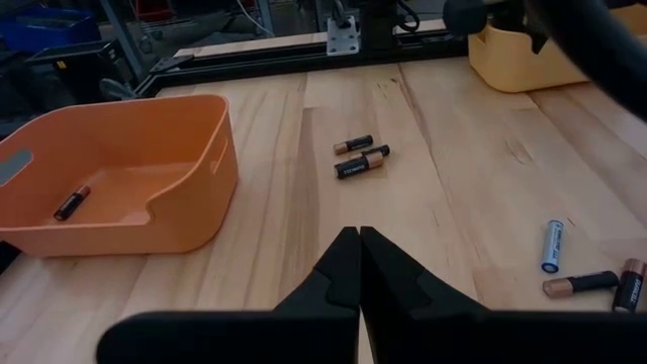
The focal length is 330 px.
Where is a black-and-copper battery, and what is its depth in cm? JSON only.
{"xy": [68, 207], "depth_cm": 32.0}
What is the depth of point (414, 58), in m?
0.501
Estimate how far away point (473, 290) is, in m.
0.220
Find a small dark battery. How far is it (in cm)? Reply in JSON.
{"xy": [354, 167], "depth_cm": 31.6}
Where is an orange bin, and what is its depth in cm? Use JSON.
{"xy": [145, 150], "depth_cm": 36.0}
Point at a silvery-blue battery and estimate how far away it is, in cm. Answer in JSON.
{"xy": [556, 226], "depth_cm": 24.0}
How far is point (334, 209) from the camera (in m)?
0.292
